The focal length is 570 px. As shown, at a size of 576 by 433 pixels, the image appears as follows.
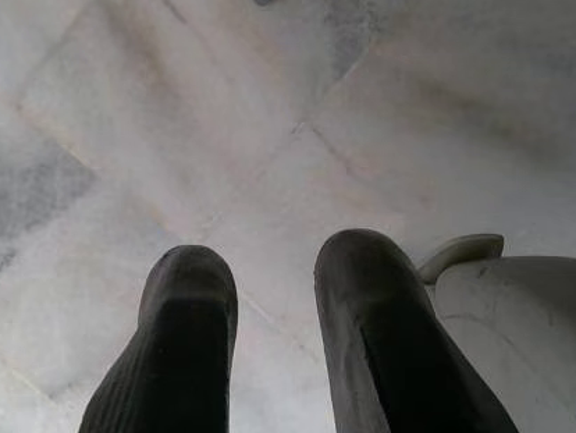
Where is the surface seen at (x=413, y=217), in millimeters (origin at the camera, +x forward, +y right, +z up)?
(647, 139, -2)

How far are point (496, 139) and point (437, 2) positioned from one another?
16.3 centimetres

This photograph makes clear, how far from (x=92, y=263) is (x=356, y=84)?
37.1cm

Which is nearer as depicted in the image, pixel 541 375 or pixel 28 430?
pixel 541 375

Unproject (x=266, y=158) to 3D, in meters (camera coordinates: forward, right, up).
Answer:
(0.650, -0.025, 0.067)

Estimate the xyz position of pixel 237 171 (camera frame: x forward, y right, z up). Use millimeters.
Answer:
(652, -59, 51)

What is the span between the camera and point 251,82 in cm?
64.9

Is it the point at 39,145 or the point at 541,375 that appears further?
the point at 39,145

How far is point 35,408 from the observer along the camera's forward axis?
26.43 inches

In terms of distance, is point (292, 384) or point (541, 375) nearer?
point (541, 375)

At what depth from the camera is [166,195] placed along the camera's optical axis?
2.149ft

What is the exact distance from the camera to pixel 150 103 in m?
0.653

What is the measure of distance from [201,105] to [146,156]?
0.285ft

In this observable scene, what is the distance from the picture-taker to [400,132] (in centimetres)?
64.5

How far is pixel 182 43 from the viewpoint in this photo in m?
0.650

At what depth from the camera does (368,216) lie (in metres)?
0.649

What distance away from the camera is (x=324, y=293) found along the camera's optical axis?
4.62 inches

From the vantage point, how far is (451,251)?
27.6cm

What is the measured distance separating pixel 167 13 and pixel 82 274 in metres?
0.323

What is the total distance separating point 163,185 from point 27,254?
19.0 centimetres

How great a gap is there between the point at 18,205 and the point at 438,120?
1.640ft
